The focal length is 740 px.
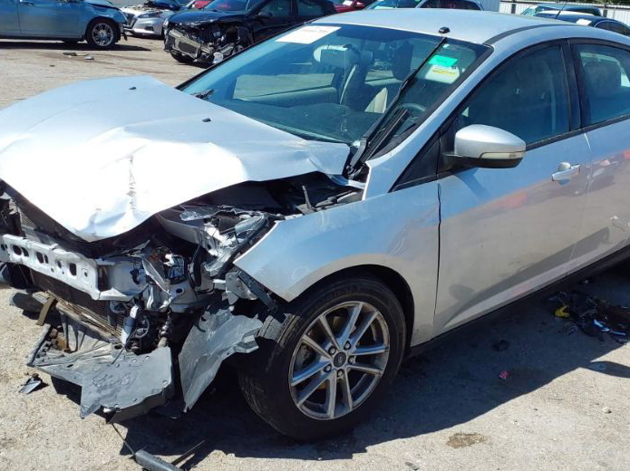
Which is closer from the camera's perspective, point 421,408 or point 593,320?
point 421,408

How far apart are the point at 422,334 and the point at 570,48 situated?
2.00m

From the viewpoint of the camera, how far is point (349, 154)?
133 inches

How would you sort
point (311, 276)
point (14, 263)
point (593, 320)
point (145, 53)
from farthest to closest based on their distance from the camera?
point (145, 53) → point (593, 320) → point (14, 263) → point (311, 276)

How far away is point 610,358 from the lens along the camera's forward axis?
4.32 meters

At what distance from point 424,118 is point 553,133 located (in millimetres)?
961

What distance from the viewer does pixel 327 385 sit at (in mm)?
3271

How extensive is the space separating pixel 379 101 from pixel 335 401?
1.54m

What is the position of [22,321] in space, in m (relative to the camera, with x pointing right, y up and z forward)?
(-1.66, -0.49, 4.28)

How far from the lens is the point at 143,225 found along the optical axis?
3.24m

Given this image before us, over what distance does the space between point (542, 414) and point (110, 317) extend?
2.14 meters

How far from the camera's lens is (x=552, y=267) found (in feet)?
13.8

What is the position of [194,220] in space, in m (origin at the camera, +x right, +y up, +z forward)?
(-0.50, 0.06, 3.14)

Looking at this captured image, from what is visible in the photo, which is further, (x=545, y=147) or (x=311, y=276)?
(x=545, y=147)

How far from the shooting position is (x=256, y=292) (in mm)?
2925

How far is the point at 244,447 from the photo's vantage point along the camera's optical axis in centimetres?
328

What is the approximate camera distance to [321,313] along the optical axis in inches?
121

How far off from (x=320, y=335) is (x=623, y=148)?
2.43 metres

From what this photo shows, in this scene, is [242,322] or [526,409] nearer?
[242,322]

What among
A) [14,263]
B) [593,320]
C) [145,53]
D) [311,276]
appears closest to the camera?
[311,276]

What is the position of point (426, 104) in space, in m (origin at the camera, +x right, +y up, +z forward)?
(0.55, 0.64, 3.64)

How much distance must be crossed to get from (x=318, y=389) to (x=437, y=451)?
1.98 feet

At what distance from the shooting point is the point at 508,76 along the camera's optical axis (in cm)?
387
